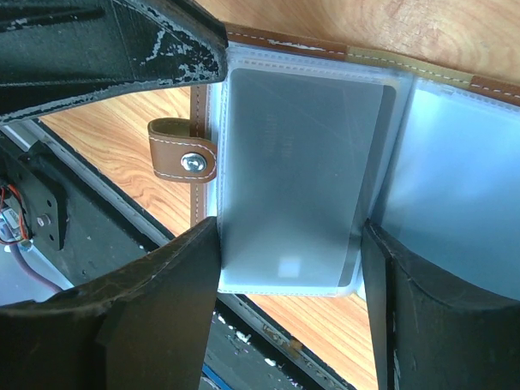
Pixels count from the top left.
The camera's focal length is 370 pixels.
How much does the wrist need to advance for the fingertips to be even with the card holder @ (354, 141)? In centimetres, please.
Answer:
1.0 centimetres
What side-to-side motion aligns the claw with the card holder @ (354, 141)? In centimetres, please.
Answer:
2.2 centimetres right
